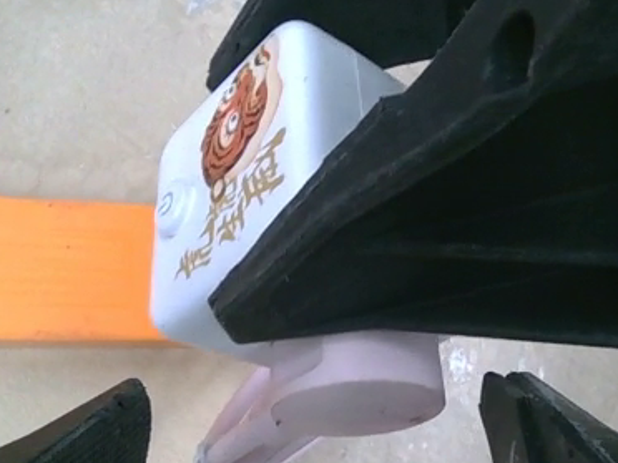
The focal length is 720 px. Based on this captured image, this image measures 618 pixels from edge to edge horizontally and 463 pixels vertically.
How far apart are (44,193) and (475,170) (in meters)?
0.229

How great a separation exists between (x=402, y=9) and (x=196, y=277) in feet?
0.237

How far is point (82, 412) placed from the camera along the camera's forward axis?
0.123m

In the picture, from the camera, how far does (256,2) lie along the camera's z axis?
0.153 meters

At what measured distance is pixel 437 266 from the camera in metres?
0.118

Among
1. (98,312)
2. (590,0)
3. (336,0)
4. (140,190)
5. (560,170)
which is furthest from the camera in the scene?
(140,190)

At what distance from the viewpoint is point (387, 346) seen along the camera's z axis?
0.441 ft

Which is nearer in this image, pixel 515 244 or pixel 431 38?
pixel 515 244

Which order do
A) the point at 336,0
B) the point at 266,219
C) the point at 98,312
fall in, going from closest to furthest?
the point at 266,219, the point at 336,0, the point at 98,312

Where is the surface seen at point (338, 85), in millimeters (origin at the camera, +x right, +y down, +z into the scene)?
(6, -28, 141)

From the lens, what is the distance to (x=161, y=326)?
0.479ft

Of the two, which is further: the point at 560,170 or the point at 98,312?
the point at 98,312

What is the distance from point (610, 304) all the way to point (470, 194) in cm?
3.4

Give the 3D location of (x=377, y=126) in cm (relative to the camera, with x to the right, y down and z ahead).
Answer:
(1.0, -1.4, 9.7)

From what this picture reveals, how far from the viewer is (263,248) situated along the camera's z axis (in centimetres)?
11.7

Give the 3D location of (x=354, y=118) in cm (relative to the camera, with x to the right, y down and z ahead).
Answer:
(0.9, -2.2, 13.9)

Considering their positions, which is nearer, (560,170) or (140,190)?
(560,170)

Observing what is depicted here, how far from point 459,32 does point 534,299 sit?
0.054 metres

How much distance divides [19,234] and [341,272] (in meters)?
0.170

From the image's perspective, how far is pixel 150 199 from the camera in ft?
0.984

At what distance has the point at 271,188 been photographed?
0.130 m

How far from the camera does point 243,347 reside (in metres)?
0.148

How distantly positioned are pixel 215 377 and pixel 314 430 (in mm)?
143
